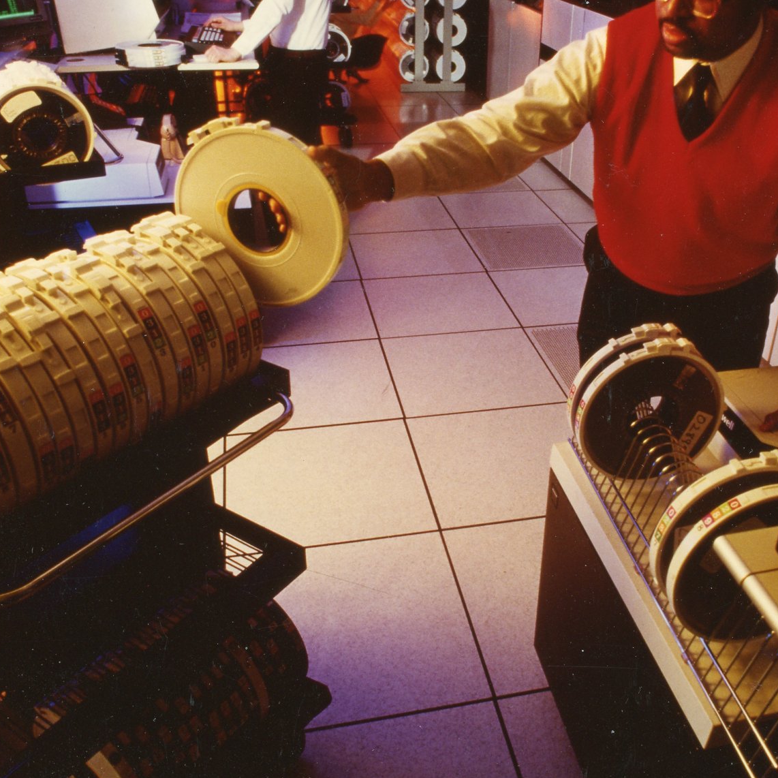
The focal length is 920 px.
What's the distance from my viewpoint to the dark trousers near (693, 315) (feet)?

5.3

